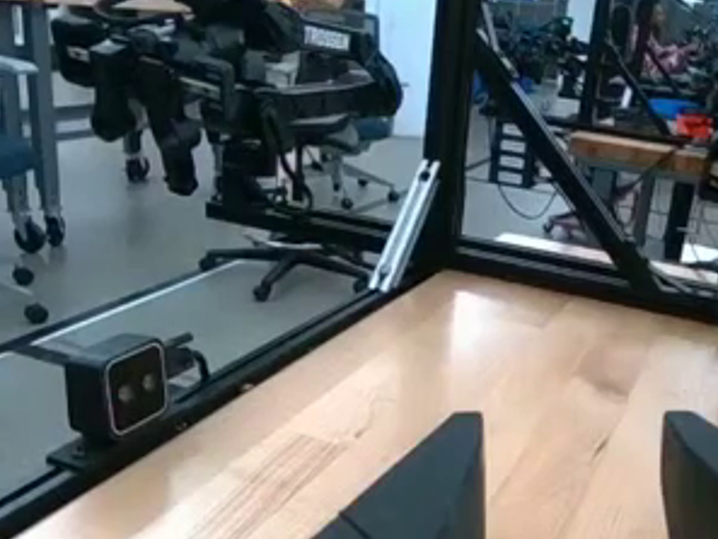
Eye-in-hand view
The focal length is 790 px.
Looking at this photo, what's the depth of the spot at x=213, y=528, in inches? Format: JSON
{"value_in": 15.6}
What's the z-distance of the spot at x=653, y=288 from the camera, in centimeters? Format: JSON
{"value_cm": 72.1}
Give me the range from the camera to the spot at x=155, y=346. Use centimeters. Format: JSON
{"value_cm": 47.1}
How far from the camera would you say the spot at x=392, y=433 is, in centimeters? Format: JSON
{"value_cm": 48.4}
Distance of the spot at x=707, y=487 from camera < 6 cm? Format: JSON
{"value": false}
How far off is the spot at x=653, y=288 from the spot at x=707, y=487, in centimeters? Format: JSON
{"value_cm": 68.5}
